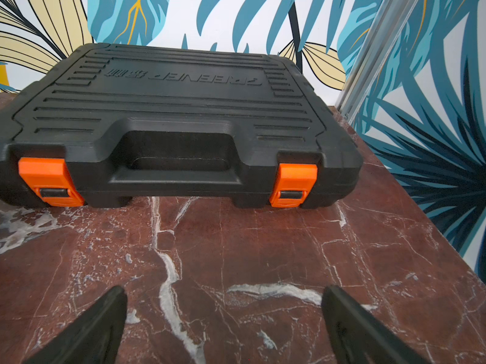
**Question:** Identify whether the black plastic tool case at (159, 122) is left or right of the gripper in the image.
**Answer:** Left, I think.

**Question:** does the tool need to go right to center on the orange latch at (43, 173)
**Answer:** No.

